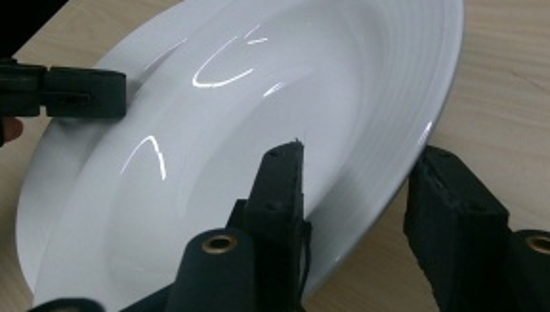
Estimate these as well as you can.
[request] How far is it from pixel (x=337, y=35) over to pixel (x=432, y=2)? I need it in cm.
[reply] 6.6 centimetres
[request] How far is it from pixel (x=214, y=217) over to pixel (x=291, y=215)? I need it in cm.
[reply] 12.1 centimetres
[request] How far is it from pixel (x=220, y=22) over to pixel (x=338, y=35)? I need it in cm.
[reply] 8.2 centimetres
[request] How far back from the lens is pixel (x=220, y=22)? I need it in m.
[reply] 0.236 metres
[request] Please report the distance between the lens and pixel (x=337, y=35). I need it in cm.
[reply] 18.3 centimetres
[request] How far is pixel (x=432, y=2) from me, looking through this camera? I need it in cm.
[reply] 12.0 centimetres
